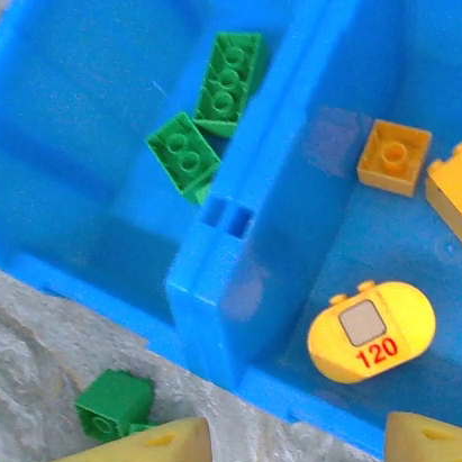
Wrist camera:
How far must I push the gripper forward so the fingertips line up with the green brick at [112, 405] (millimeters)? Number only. 121
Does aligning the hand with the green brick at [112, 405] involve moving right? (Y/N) N
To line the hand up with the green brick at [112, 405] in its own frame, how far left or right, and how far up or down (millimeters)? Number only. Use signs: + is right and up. [-102, -101]
